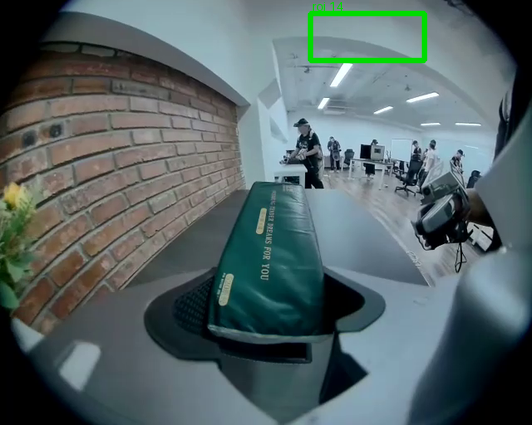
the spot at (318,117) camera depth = 4015 millimeters
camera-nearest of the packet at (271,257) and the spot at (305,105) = The packet at (271,257)
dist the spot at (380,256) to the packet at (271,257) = 374 millimeters
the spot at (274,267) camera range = 88 millimeters
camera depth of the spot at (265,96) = 830 millimeters
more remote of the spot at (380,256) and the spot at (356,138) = The spot at (356,138)
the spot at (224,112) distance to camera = 677 millimeters
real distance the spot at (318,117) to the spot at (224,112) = 5043 millimeters
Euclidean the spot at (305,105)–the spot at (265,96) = 4614 millimeters
